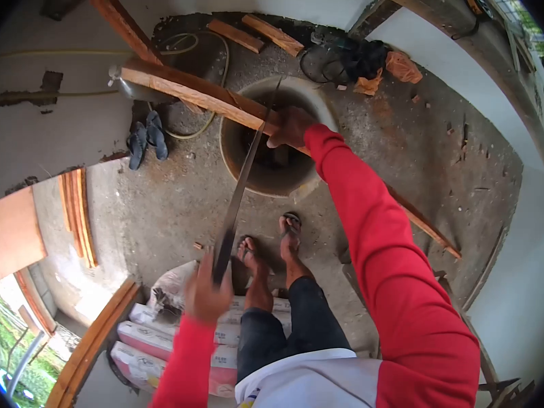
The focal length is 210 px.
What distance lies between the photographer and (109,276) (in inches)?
45.20

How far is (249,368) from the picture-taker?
44.1 centimetres

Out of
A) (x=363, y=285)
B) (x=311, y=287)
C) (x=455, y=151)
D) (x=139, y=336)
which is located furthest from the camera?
(x=455, y=151)

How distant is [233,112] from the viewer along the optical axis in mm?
365

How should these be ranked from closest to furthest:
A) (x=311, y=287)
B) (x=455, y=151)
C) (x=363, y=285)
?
(x=363, y=285), (x=311, y=287), (x=455, y=151)

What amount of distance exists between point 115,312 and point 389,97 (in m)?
1.804

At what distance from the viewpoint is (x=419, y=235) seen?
3.500 ft

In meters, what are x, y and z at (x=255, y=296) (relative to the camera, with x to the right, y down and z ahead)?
(-0.064, 0.356, 0.750)

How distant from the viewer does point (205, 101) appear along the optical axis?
34.4 centimetres

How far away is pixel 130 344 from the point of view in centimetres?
67.1

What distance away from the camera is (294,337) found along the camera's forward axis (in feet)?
1.632

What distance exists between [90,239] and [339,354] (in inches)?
60.89

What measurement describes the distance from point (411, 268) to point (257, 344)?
1.660 feet

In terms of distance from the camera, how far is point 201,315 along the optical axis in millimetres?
292

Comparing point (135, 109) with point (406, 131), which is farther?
point (406, 131)

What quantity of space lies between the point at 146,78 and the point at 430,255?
163.4cm

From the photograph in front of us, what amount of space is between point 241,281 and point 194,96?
3.175ft

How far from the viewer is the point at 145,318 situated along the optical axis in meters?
0.887

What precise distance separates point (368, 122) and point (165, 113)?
94.3cm

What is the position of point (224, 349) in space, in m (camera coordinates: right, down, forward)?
(-0.180, 0.558, 0.650)

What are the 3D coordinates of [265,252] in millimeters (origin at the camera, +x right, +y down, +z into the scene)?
(-31, 244, 1041)

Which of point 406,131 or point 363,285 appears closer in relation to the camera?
point 363,285
